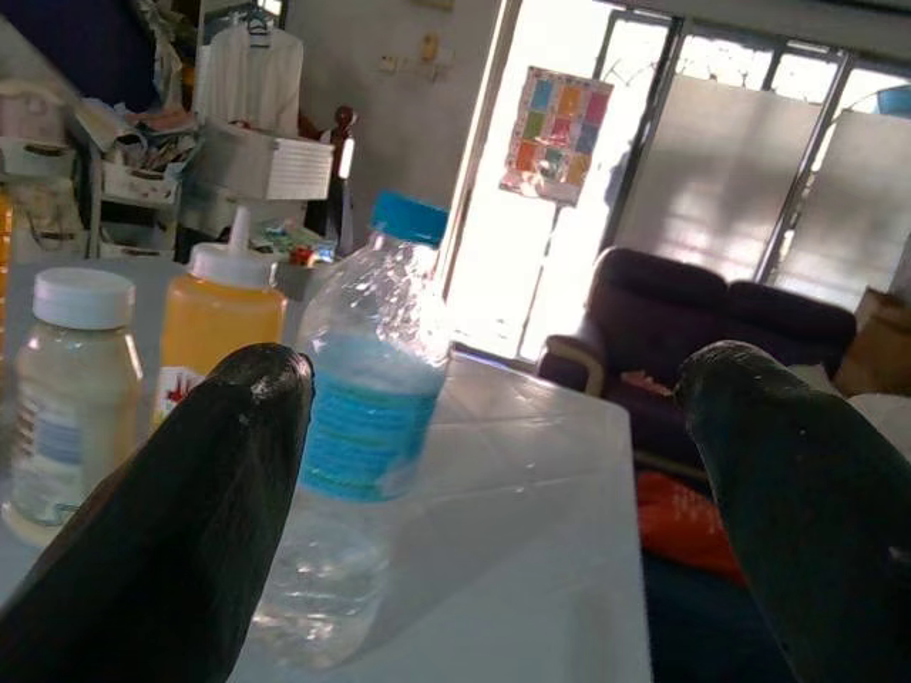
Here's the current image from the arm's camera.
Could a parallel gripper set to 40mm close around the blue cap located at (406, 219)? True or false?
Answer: True.
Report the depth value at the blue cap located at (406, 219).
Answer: 232mm.
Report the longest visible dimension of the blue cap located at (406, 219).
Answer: 30mm.
